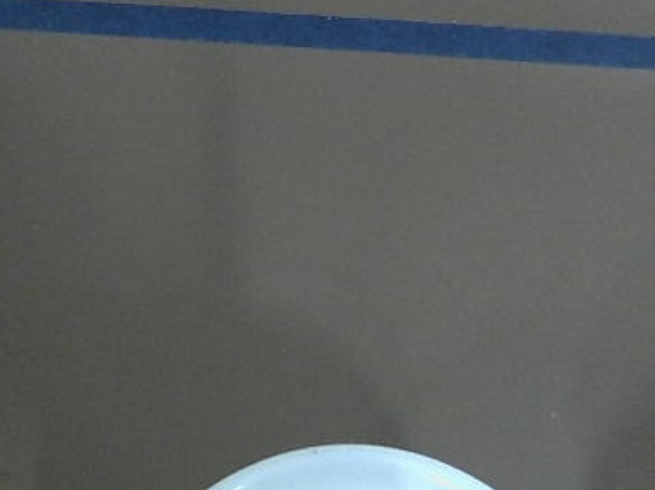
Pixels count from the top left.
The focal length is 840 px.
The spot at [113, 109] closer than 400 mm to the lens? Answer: yes
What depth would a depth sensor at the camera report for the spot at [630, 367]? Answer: About 243 mm from the camera.
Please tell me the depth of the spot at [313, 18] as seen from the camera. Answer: 248 mm.
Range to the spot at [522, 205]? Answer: It's 246 mm away.
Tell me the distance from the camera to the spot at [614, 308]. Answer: Around 244 mm.
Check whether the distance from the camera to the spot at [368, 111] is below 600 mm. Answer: yes
